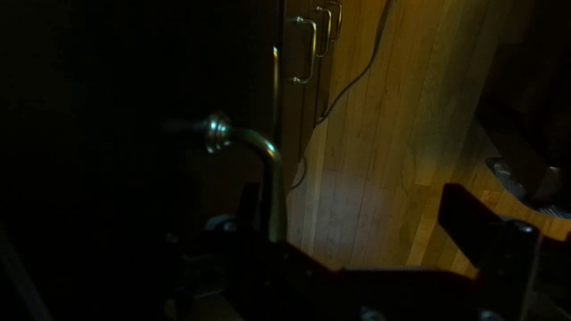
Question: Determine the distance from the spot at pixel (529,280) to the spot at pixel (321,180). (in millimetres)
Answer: Approximately 1351 mm.

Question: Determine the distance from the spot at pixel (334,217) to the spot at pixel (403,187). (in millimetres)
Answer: Approximately 337 mm.

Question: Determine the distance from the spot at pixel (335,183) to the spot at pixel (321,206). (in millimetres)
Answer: Approximately 144 mm.

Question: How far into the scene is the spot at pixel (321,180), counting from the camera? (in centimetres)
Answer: Approximately 143.1 cm.

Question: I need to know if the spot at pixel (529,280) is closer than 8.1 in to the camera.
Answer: Yes.

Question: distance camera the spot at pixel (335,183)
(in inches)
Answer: Approximately 55.9 in.

